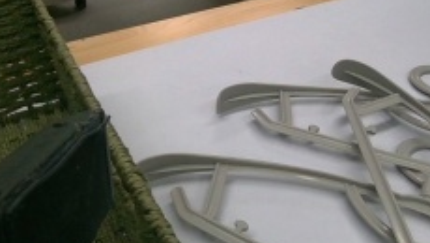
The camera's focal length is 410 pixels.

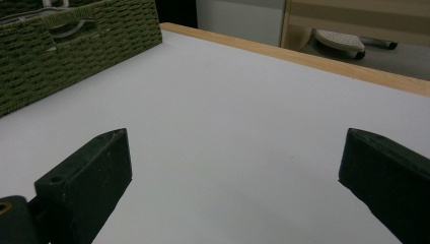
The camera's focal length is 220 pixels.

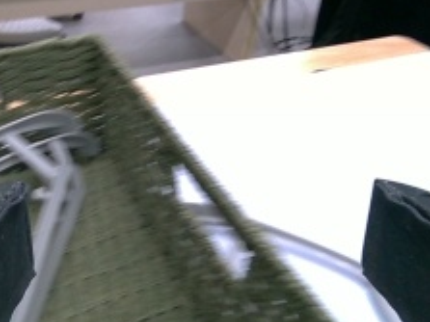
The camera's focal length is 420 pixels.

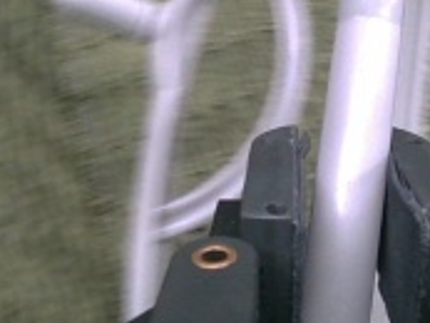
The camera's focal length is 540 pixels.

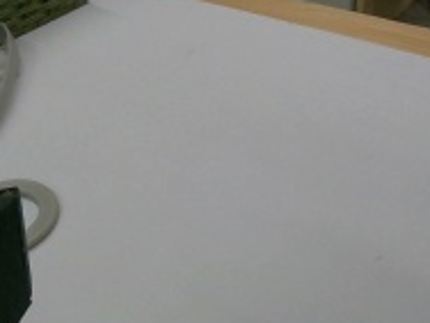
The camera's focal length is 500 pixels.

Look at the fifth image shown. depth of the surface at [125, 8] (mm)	539
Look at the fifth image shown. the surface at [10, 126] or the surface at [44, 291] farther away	surface at [10, 126]
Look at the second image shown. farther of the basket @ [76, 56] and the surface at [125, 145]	basket @ [76, 56]
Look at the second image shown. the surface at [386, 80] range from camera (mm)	378
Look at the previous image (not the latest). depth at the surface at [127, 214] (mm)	226
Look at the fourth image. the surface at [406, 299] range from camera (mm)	80
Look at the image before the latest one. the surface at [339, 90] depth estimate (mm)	99
